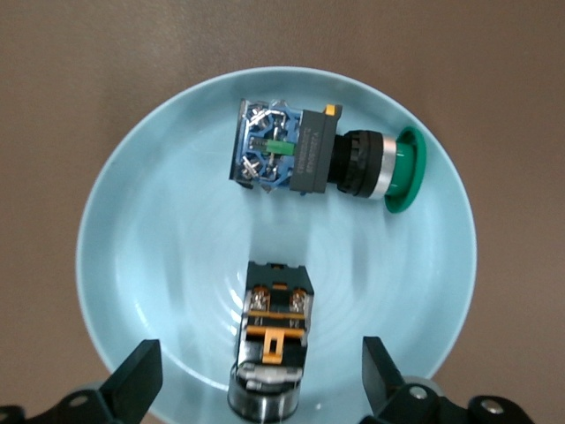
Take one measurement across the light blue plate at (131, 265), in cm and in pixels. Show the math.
True size ~ 18.1 cm
Edge pixels: (77, 245), (476, 245)
Apparent size = 476 - 77 = 399 px
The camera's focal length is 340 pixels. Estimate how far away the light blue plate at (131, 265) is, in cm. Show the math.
Distance from the camera = focal length * true size / apparent size = 340 * 18.1 / 399 = 15.4 cm
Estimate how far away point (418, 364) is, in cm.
18.2
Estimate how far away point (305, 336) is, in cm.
14.5
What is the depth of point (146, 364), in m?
0.136
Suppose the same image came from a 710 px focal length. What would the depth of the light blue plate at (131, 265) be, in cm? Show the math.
Distance from the camera = focal length * true size / apparent size = 710 * 18.1 / 399 = 32.2 cm
